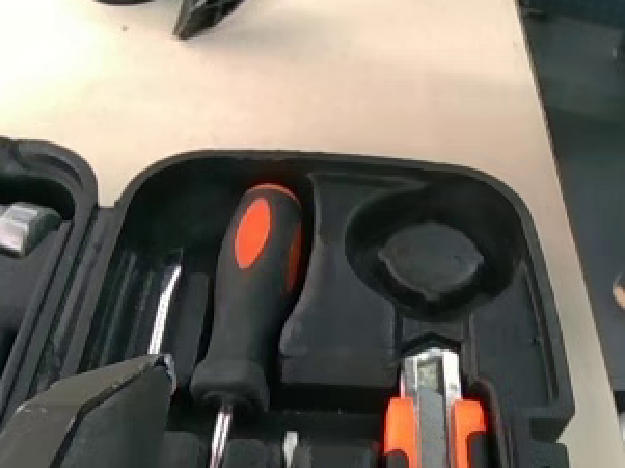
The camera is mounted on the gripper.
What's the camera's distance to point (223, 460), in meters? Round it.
About 0.22 meters.
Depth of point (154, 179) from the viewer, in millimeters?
About 290 millimeters.
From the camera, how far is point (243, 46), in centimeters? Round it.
About 39 centimeters.
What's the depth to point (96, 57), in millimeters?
About 384 millimeters.
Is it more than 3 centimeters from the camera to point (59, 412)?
Yes.
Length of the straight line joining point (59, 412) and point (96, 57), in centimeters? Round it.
About 33 centimeters.
